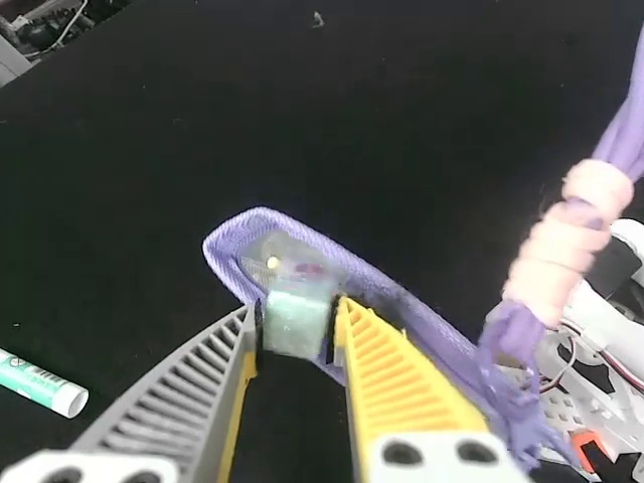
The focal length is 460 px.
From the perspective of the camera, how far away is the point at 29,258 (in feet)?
1.30

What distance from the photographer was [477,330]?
338mm

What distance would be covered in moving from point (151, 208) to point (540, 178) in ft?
1.13

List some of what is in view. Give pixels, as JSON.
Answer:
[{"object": "pale green block", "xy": [293, 330]}]

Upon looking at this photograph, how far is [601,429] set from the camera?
0.25 m

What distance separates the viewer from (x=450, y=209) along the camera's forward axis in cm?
39.0

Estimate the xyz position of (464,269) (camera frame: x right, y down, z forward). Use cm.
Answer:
(12.2, 2.7, 36.2)

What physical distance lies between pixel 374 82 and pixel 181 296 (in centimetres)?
28.8

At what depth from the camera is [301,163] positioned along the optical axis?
1.399ft

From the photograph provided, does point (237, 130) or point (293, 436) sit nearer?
point (293, 436)

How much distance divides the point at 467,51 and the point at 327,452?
0.41 meters

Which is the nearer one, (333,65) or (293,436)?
(293,436)

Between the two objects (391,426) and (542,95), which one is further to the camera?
(542,95)

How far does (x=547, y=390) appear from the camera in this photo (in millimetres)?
273

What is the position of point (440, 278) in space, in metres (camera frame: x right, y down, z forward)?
(0.102, 0.034, 0.360)

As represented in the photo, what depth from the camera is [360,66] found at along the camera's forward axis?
48.6 cm

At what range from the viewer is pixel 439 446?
3.01 inches

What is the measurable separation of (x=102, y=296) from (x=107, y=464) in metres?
0.33
